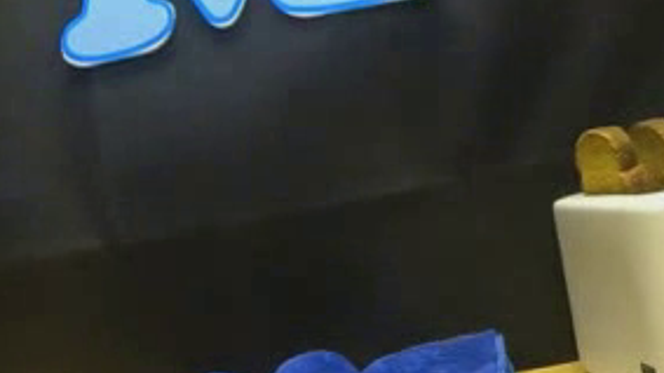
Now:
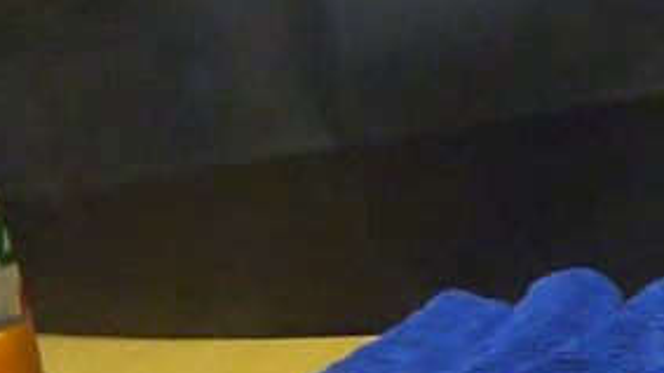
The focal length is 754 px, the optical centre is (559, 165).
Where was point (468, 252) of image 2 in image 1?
[218, 338]
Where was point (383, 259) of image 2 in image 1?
[146, 347]
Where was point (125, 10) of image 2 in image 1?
out of view
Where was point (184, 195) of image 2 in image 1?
out of view
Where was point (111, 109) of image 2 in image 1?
out of view
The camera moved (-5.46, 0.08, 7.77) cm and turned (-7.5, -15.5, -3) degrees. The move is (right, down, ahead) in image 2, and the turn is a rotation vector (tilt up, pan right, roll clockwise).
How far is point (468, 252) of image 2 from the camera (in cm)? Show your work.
Match in image 1: (218, 338)
Lens distortion: too large to triangulate
Estimated depth ≈ 63.6 cm
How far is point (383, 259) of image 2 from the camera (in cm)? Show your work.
Match in image 1: (146, 347)
Lens distortion: too large to triangulate
Estimated depth ≈ 64.3 cm
